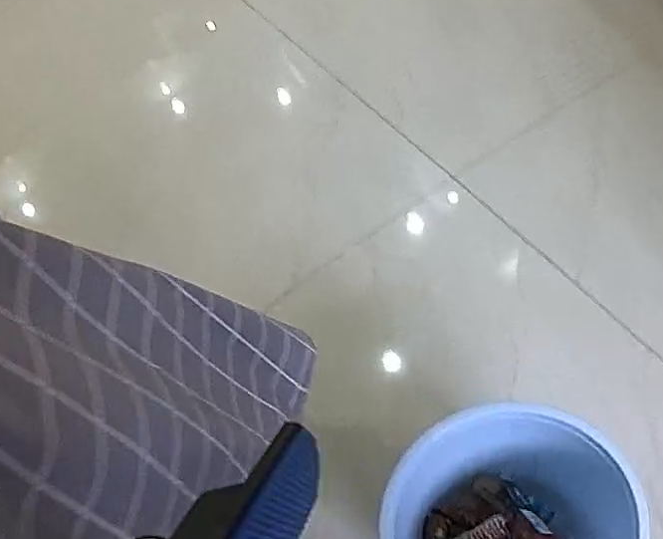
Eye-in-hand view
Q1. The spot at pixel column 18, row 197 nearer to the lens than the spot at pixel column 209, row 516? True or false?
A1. false

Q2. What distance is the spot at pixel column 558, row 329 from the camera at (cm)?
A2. 82.7 cm

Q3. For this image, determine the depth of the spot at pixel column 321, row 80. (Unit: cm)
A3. 119.9 cm

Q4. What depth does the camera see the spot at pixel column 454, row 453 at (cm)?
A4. 58.2 cm

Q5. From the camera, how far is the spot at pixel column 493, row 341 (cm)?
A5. 83.9 cm

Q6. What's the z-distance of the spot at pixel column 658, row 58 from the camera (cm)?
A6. 110.0 cm

